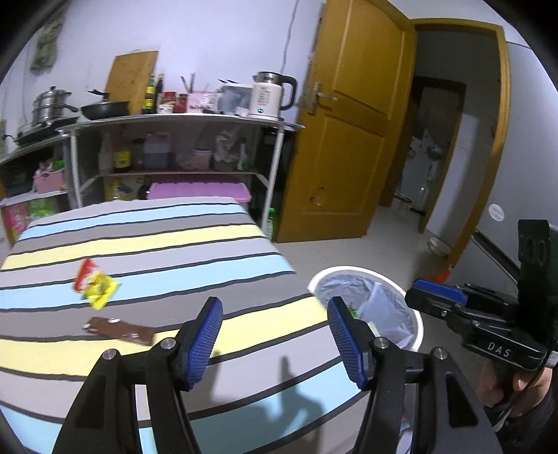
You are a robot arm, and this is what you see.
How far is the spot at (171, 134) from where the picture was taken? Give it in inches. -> 41.9in
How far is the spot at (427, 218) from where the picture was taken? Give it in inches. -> 84.7in
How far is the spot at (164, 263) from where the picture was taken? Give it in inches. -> 11.5in
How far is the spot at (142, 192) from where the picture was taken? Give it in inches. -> 42.8in
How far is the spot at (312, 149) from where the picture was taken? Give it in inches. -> 42.9in
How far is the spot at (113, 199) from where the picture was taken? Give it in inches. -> 40.1in
